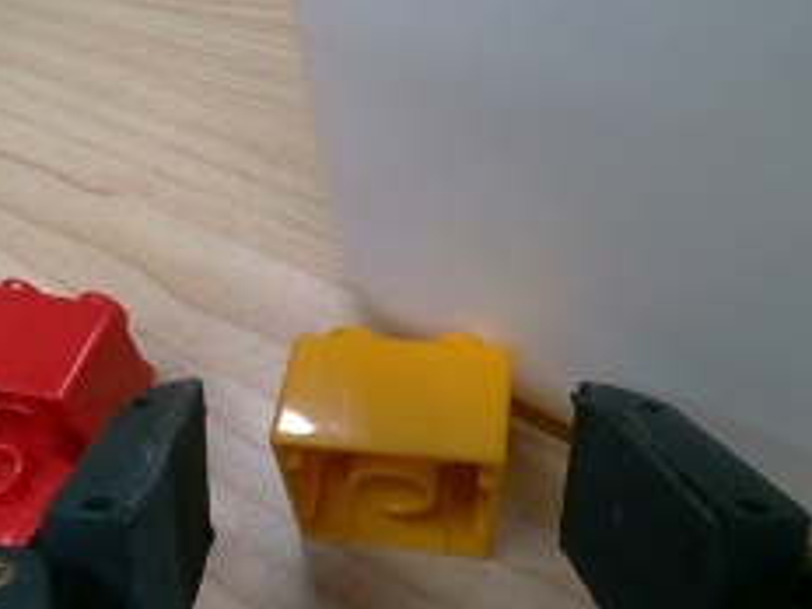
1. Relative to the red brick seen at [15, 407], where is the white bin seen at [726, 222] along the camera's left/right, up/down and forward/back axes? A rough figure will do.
right: 9 centimetres, up: 2 centimetres, back: 5 centimetres
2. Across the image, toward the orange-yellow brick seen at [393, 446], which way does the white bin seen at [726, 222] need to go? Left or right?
left
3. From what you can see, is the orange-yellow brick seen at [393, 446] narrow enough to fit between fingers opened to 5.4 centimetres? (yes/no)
yes
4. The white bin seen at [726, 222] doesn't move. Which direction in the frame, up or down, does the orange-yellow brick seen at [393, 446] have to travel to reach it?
up
